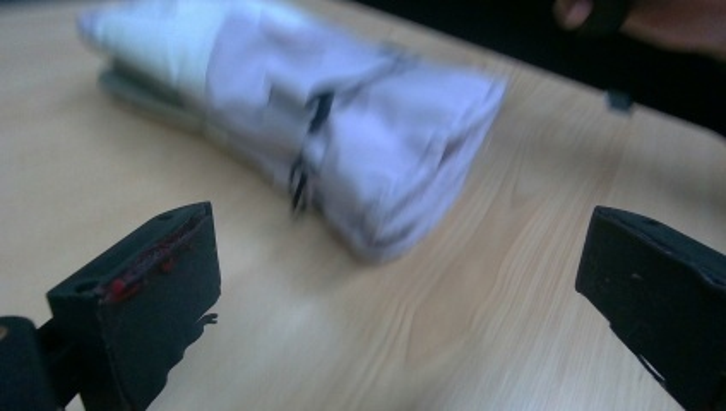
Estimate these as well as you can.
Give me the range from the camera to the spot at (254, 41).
Estimated at 23.0 centimetres.

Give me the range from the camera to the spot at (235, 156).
Estimated at 23.8 centimetres.

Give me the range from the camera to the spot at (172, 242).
Estimated at 6.9 centimetres.

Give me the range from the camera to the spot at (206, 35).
Estimated at 23.6 centimetres.

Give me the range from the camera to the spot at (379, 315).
Estimated at 16.5 centimetres.

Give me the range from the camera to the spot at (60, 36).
Estimated at 34.2 centimetres.

